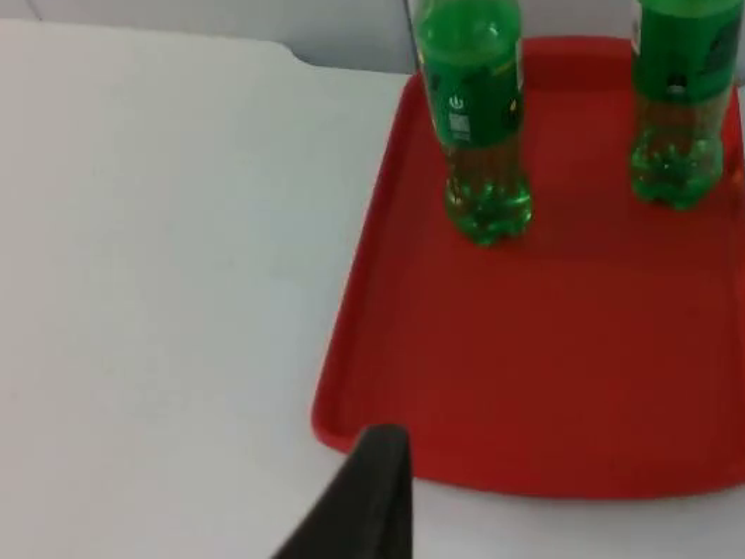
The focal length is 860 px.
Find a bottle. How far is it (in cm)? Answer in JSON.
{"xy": [468, 24], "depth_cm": 45.4}
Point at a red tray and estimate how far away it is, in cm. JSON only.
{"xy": [580, 358], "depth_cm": 51.0}
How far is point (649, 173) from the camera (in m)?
0.572
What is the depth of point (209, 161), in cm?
68.1
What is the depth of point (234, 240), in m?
0.618
